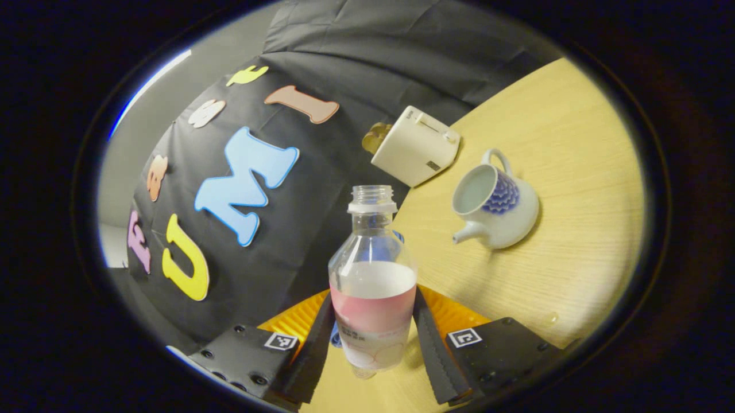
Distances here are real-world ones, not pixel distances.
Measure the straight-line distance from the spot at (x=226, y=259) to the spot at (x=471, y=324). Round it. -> Roughly 70 centimetres.
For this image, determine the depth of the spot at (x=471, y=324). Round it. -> Roughly 7 centimetres.
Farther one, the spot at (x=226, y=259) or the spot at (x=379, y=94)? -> The spot at (x=379, y=94).
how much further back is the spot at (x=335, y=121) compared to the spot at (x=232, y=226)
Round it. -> Roughly 12 centimetres.
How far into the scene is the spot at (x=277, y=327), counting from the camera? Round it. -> Roughly 7 centimetres.
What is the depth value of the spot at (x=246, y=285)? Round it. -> Roughly 48 centimetres.
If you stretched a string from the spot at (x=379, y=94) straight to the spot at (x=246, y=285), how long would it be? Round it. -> Roughly 98 centimetres.
